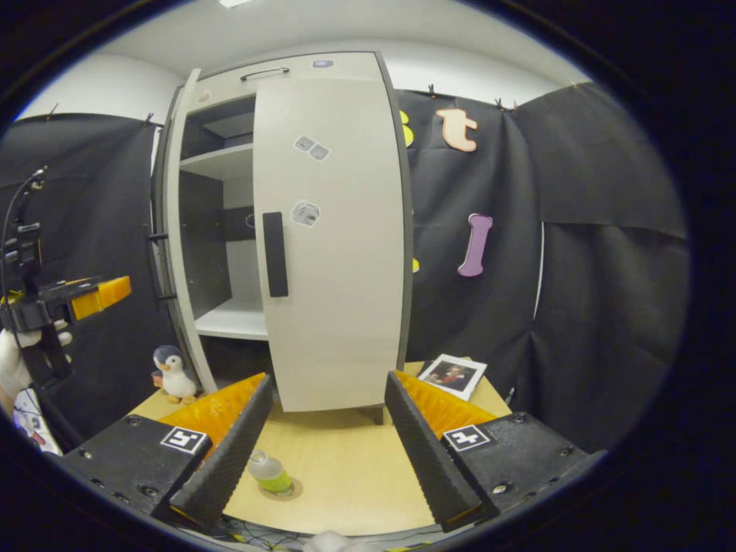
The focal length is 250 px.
### What distance separates the spot at [317, 306] from the camera? No need to be exact.
Roughly 42 centimetres.

### Tell me by how much the spot at [429, 242] is farther from the camera than the spot at [224, 400]. No need to be exact.
Roughly 90 centimetres.

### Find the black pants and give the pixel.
I don't see any black pants in this image.

### Of the two, the shelves at pixel [231, 318] and the spot at [293, 355], which is closest to the camera?
The spot at [293, 355].

### What is the depth value of the cabinet at pixel [229, 230]? No need to be exact.
Roughly 64 centimetres.

### Give a pixel on the plush penguin, and its distance along the optical axis in centimetres.
[172, 373], 52 centimetres

